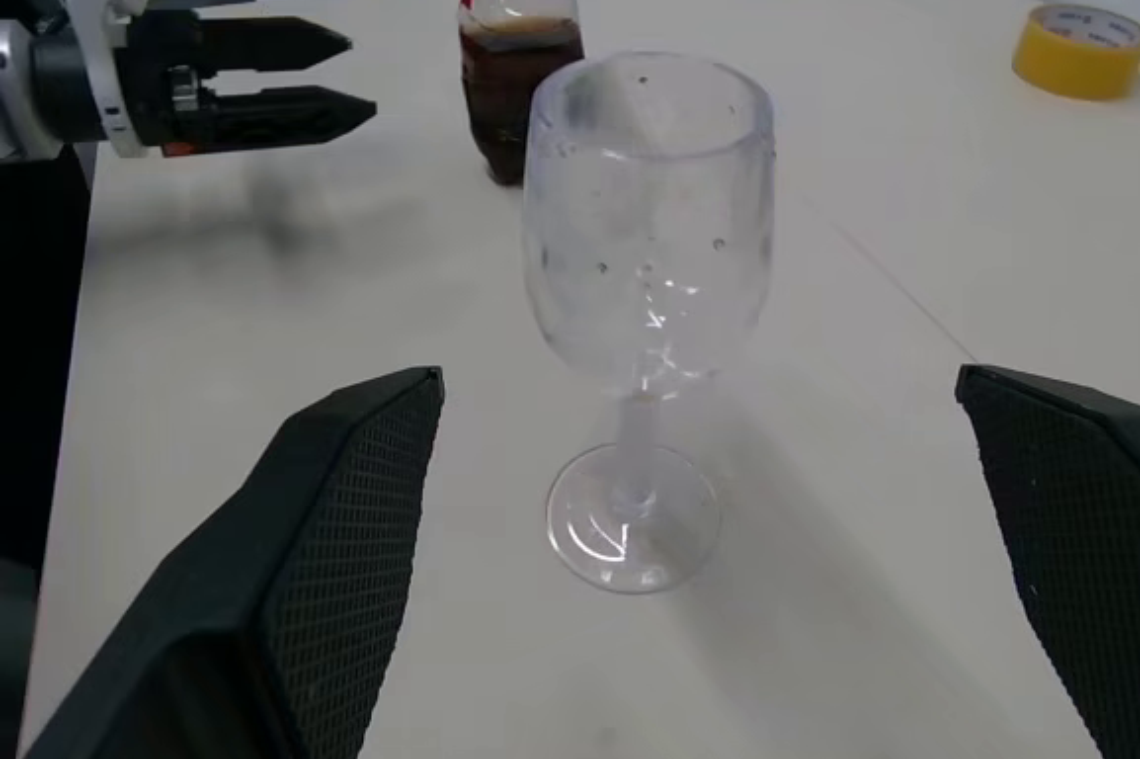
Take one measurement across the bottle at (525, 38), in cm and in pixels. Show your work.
Actual size ≈ 6.6 cm
Edge pixels: (462, 43), (580, 34)
Size in pixels = √((580 − 462)² + (43 − 34)²) = 118 px
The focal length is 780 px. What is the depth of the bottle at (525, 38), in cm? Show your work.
Depth = focal length × actual size ÷ size in pixels = 780 × 6.6 ÷ 118 = 43.6 cm
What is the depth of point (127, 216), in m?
0.43
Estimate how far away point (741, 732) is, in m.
0.24
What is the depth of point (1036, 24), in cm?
57.6
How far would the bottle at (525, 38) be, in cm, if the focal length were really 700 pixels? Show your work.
Depth = focal length × actual size ÷ size in pixels = 700 × 6.6 ÷ 118 = 39.2 cm
